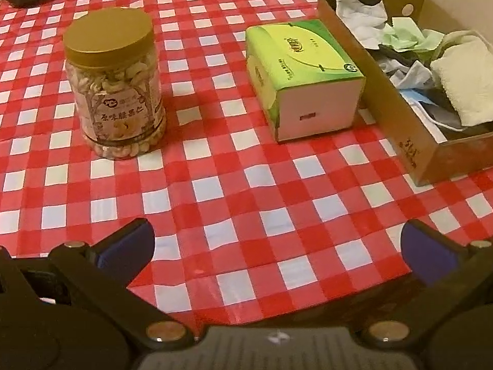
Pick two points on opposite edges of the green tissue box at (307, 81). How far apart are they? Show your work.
Actual span ≈ 13.9 cm
Edges: (295, 22), (318, 135)
Span in pixels = sqrt((318 - 295)^2 + (135 - 22)^2) = 115 px
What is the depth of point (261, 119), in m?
0.450
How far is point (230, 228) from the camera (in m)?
0.342
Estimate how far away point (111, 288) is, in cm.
7.0
